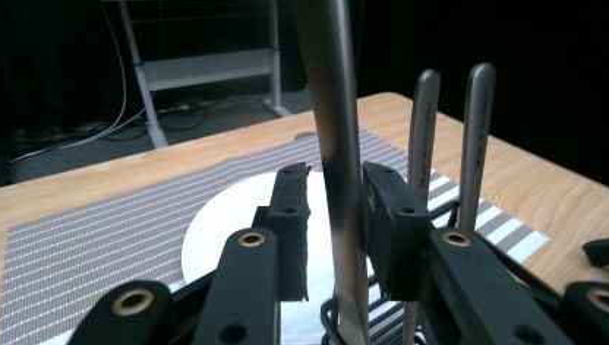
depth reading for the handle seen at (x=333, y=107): 72 mm
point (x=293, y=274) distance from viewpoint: 83 mm
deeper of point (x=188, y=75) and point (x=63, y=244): point (x=188, y=75)
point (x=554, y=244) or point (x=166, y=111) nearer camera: point (x=554, y=244)
